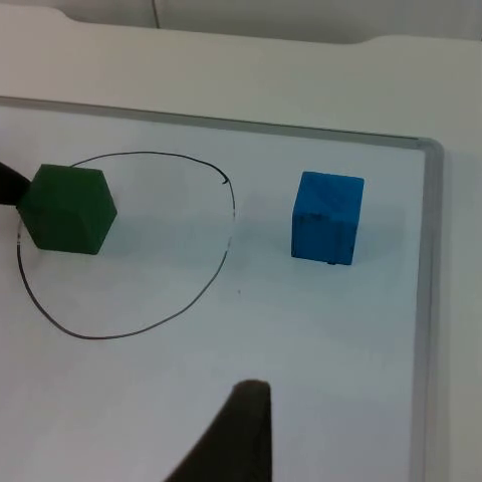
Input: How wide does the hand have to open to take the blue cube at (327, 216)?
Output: about 4.9 cm
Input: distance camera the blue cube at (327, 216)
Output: about 45.5 cm
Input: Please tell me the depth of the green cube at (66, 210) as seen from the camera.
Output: about 45.9 cm
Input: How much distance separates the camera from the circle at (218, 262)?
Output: about 49.4 cm
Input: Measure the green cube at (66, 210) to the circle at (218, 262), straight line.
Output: about 12.0 cm
